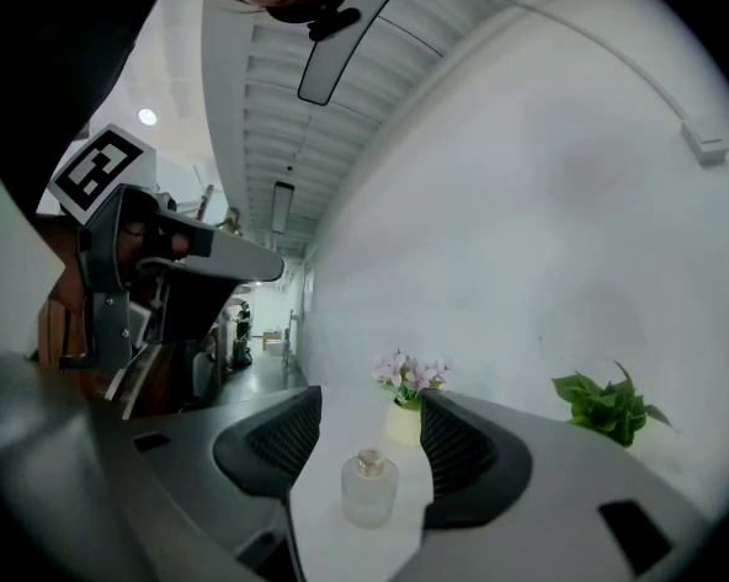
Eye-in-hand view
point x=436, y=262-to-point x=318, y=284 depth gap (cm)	188
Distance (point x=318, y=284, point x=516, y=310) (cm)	240
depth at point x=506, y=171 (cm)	43
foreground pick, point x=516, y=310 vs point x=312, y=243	point x=516, y=310
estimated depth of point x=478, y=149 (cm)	52
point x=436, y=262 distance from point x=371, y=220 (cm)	74
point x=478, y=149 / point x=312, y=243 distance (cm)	334
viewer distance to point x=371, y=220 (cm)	126
